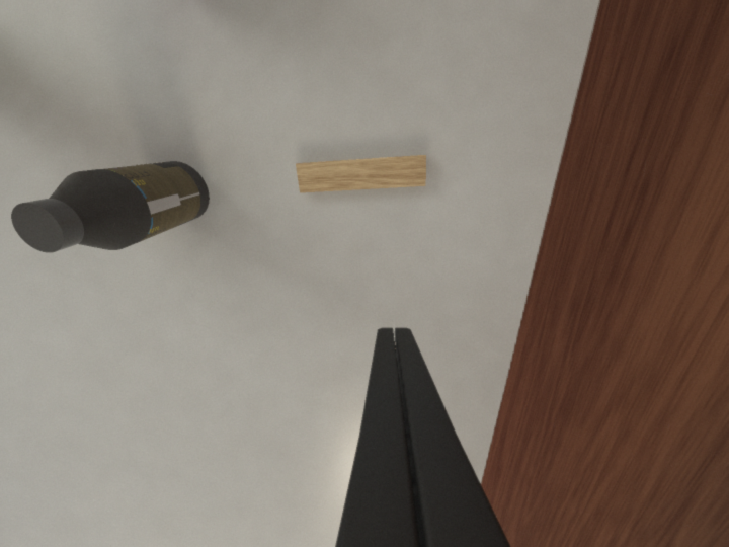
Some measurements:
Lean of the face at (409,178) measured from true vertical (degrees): 90 deg
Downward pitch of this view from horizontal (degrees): 65 deg
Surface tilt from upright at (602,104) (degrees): 0 deg
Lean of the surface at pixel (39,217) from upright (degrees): 90 deg
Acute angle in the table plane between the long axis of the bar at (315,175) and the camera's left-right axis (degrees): 4 deg
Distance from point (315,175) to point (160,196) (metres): 0.12m
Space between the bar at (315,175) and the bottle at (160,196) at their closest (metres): 0.09m
